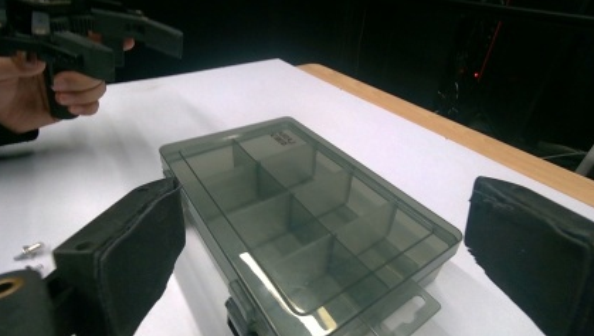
How much more distant than the box located at (301,211) is the surface at (417,194) in millimetres?
Answer: about 74 millimetres
Could you estimate how much farther the surface at (357,203) is from the camera than the surface at (124,305) in millimetres?
Answer: about 198 millimetres
Measure the surface at (417,194) to the surface at (357,203), straight line. Measure in millimetres.
Answer: about 74 millimetres
Find the distance between the surface at (55,54) and the camera. Measure in millimetres.
Answer: about 216 millimetres
What's the z-distance of the surface at (555,149) from the camera in millimetres?
Answer: about 1657 millimetres
Give me the range from the camera to the surface at (353,241). Measure in millimetres.
Answer: about 192 millimetres
Tell me the distance from the camera to the surface at (434,132). Measure in millimetres.
Answer: about 403 millimetres
